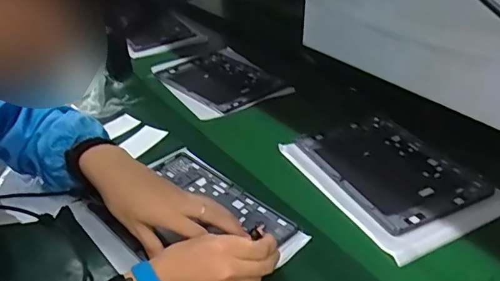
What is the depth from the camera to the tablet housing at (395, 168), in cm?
70.5
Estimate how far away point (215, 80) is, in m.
0.97
